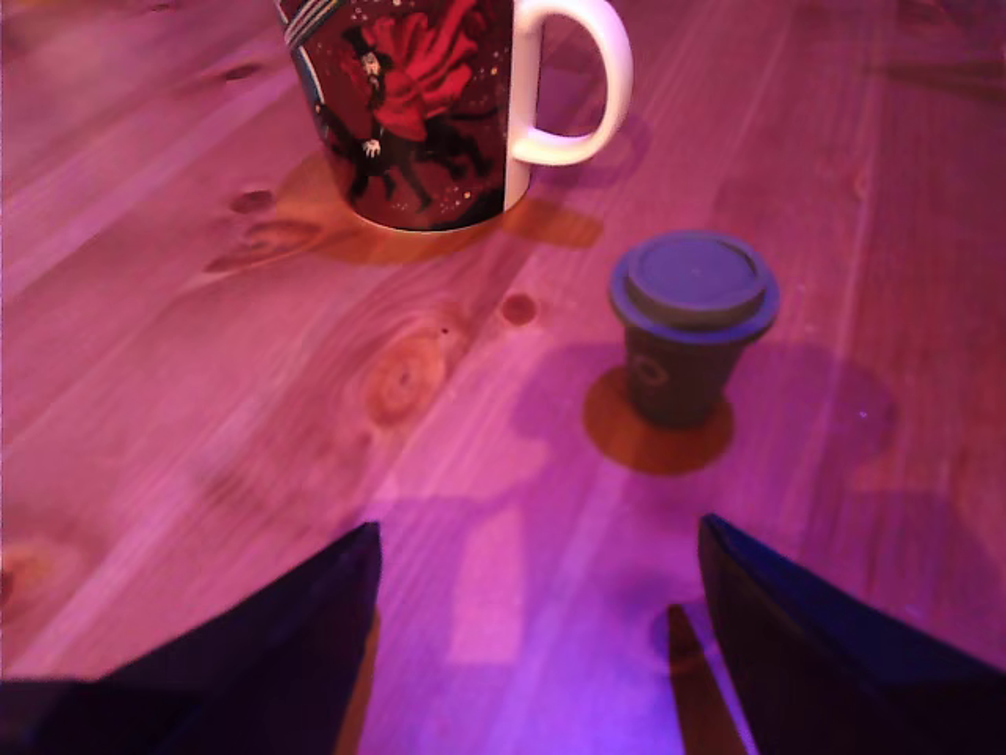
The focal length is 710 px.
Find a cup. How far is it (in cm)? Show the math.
Position in the image: (420, 87)
Edge pixels: (315, 115), (624, 115)
Span in pixels = 624 - 315 = 309 px
Real span: about 9.3 cm
Distance = focal length * real span / span in pixels = 710 * 9.3 / 309 = 21.4 cm
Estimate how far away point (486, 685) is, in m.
0.14
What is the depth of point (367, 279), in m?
0.23
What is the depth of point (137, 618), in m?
0.15
